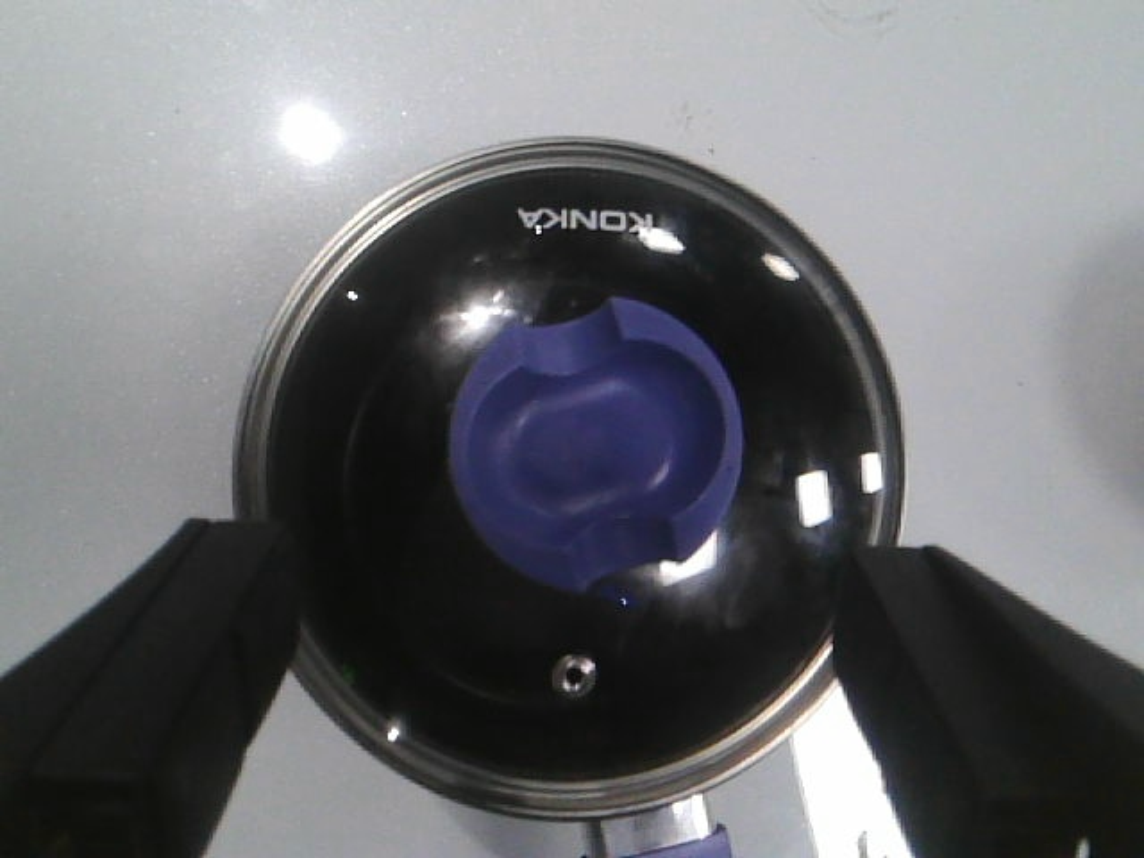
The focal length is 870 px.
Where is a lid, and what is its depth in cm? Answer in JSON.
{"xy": [569, 420], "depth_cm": 18.6}
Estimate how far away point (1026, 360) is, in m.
0.335
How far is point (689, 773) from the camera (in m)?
0.219
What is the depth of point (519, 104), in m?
0.337
